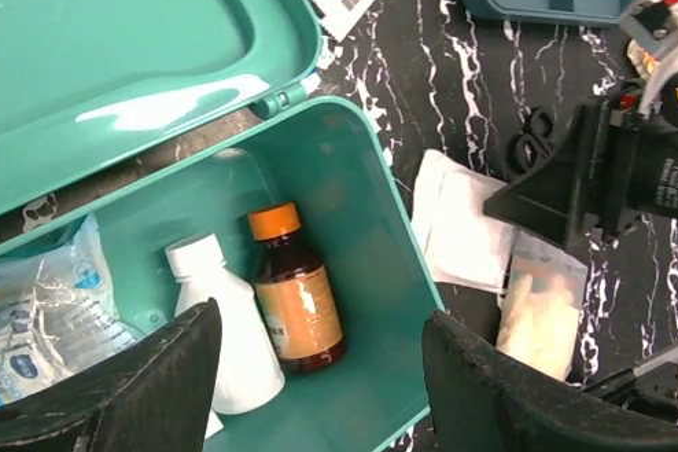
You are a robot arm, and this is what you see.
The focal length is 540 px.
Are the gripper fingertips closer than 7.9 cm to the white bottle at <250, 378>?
No.
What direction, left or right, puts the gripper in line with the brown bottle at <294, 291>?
Left.
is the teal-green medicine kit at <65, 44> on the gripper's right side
No.
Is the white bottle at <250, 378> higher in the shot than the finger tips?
No.
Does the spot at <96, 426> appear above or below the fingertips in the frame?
Below.
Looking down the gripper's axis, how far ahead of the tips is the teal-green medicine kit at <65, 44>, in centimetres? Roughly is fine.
12 cm.
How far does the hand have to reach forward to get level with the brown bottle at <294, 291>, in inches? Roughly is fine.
4 in.
